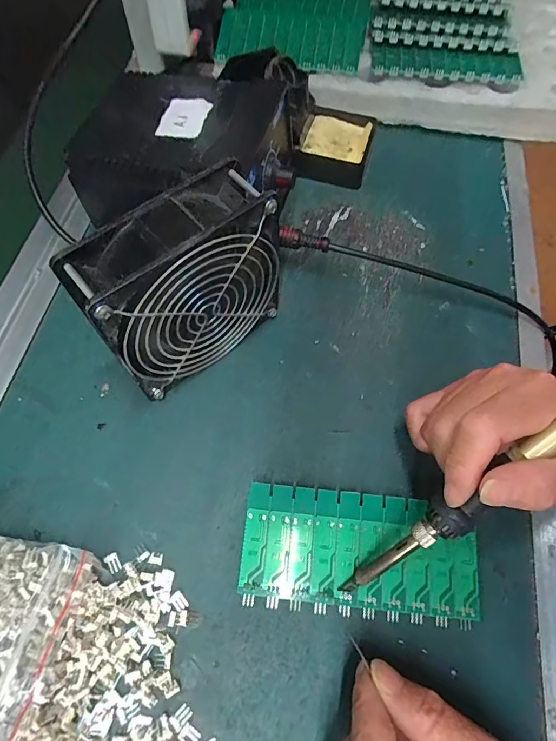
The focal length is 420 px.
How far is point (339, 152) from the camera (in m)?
0.383
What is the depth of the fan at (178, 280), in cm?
26.9
